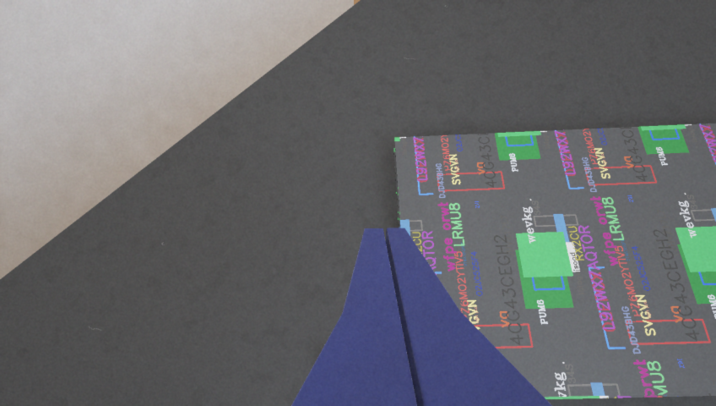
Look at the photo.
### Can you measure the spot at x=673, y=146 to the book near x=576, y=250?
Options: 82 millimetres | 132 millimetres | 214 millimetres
82 millimetres

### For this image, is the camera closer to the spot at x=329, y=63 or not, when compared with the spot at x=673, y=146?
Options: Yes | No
No

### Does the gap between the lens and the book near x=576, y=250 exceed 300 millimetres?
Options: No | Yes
No

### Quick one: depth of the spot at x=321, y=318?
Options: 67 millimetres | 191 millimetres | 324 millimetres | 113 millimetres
191 millimetres

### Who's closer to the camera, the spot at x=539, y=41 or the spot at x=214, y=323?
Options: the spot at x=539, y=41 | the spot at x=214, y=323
the spot at x=214, y=323

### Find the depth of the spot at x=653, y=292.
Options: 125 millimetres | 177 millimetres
177 millimetres

